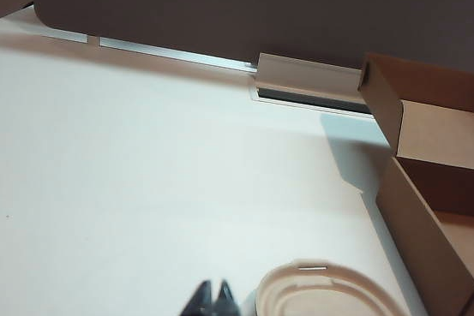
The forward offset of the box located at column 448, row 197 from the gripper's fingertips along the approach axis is 30.5 cm.
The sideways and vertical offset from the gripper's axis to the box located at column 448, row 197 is 23.4 cm right and 20.0 cm down.
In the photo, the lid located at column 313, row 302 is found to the right of the gripper.
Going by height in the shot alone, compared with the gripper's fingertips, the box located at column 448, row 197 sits higher.
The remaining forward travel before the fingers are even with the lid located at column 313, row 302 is 14.1 cm.
